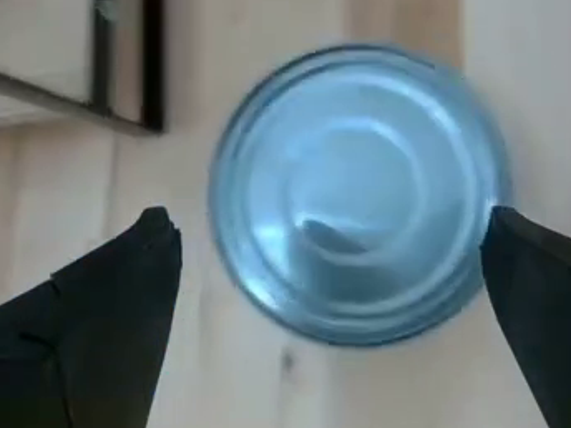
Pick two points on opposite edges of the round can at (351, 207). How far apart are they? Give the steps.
Actual size ~ 9.9 cm
Endpoints: (309, 335), (404, 52)
Size in the image = sqrt((404 - 309)**2 + (335 - 52)**2) = 299 px
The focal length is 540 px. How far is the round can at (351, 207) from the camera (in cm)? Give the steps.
Distance = focal length * actual size / size in the image = 540 * 9.9 / 299 = 17.9 cm
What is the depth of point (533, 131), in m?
0.168
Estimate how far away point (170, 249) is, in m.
0.094
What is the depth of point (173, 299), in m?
0.099
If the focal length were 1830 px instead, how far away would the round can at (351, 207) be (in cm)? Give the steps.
Distance = focal length * actual size / size in the image = 1830 * 9.9 / 299 = 60.6 cm
